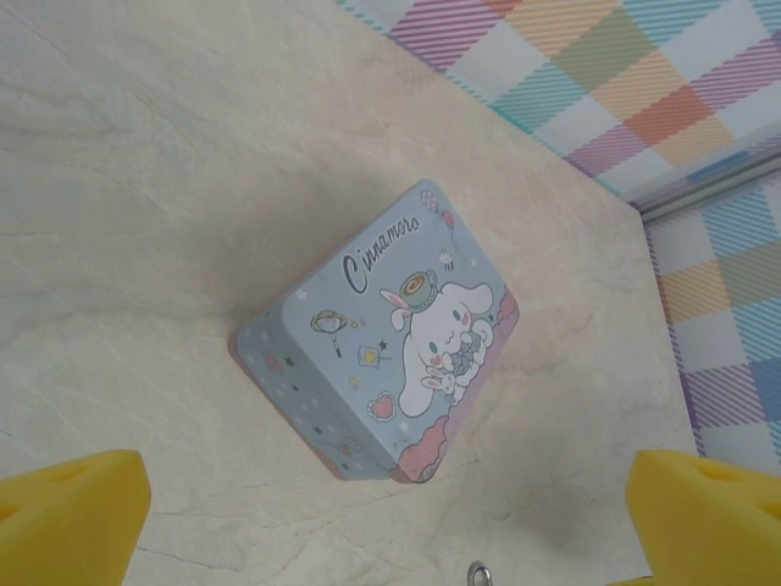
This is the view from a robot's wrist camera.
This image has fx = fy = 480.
Side offset from my fingertips to the pale blue cartoon tin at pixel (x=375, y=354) (centimeters)?
Left 0.5 cm
How far should I advance the hand so its fingertips are level with the pale blue cartoon tin (centimeters)?
15.7 cm
